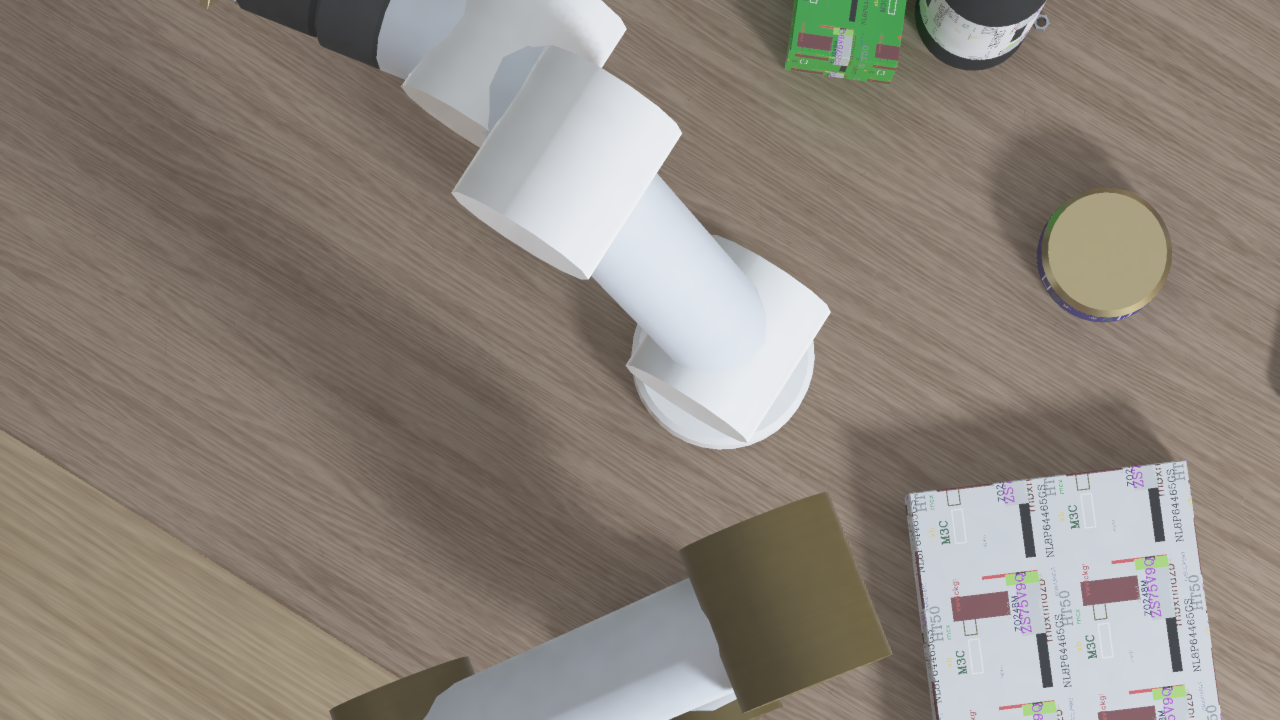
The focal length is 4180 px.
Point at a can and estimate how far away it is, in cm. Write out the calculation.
Pixel: (1104, 254)
Opposite edges: (1056, 302), (1152, 207)
Apparent size = √((1152 - 1056)² + (302 - 207)²) = 135 px
Physical size ≈ 8.8 cm
Distance from the camera = focal length · physical size / apparent size = 4180 · 8.8 / 135 = 272.5 cm
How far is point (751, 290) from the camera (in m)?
2.543
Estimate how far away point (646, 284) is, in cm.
241.1
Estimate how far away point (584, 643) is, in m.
2.174
